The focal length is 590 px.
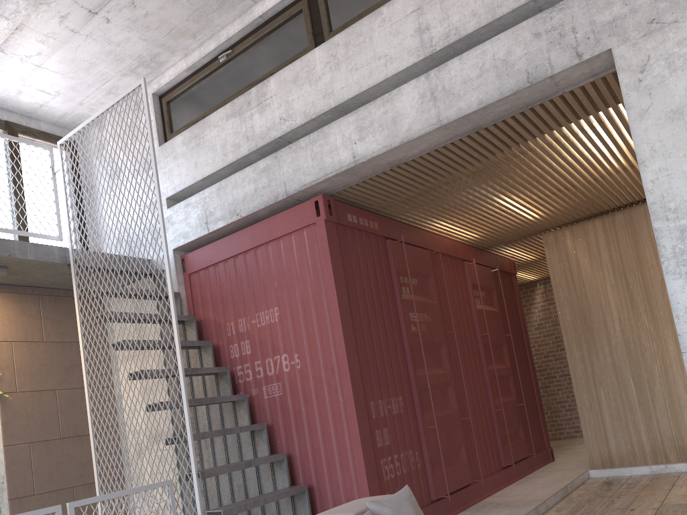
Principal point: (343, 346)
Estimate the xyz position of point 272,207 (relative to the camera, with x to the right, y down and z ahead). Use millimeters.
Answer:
(-656, -1272, 5400)

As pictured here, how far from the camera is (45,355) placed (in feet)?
19.7

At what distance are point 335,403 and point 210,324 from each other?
1.71m

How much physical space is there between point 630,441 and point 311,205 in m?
4.89

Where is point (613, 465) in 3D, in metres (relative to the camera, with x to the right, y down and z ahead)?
(3.34, 1.48, 7.27)

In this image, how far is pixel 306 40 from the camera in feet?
17.1

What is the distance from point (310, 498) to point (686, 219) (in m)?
3.58

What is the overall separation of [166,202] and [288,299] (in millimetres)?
1911

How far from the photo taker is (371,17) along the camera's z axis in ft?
15.4

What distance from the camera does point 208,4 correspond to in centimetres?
533

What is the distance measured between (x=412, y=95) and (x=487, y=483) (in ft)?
14.1

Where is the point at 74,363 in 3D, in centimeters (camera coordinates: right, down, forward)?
(-286, 18, 625)

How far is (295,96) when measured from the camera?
515 centimetres

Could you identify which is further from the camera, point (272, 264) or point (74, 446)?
point (74, 446)

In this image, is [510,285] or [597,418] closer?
[597,418]

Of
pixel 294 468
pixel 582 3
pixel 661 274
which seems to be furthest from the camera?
pixel 661 274

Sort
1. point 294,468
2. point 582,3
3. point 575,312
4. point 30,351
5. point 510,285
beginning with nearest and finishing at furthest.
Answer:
1. point 582,3
2. point 294,468
3. point 30,351
4. point 575,312
5. point 510,285

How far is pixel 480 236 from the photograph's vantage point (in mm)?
7598

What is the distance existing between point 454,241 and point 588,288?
1806mm

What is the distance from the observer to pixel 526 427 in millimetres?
8185

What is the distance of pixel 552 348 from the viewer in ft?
38.0

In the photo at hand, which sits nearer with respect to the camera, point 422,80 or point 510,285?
point 422,80

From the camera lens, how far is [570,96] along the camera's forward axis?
420 centimetres
